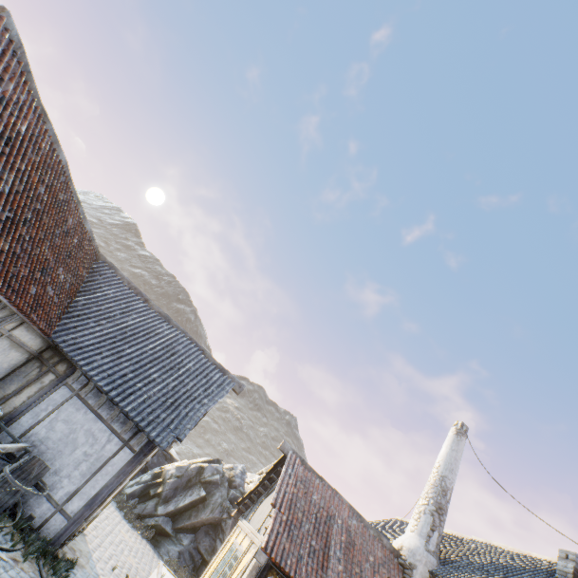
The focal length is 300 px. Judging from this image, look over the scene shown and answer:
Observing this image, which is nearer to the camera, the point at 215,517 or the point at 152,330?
the point at 152,330

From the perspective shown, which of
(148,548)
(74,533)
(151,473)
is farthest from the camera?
(151,473)

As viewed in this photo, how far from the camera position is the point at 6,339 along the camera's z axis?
7164 mm

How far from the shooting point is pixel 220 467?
17.9m

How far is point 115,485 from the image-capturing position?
25.7ft

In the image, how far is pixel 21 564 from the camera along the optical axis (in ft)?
19.7

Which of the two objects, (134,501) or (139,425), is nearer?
(139,425)

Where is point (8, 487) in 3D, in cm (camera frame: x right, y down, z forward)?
(-633, 449, 692)

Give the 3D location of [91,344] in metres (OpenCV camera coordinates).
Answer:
(-5.62, 1.58, 8.76)

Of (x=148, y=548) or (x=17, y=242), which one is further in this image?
(x=148, y=548)

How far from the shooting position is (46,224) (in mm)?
7556

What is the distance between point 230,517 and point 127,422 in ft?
34.4

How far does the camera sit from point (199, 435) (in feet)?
207

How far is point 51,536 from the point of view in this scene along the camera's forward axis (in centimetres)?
708

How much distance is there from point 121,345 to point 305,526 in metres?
8.06

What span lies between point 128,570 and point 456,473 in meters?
12.9

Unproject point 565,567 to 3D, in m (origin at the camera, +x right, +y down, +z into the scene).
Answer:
(8.91, 8.97, 9.52)

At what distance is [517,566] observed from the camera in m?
10.4

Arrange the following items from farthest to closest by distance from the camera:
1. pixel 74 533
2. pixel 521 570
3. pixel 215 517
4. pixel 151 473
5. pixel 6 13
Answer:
1. pixel 151 473
2. pixel 215 517
3. pixel 521 570
4. pixel 74 533
5. pixel 6 13

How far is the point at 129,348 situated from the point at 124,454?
117 inches

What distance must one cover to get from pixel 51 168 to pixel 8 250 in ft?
9.55

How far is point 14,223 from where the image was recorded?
6.20 m

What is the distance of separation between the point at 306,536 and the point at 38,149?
12.6 meters
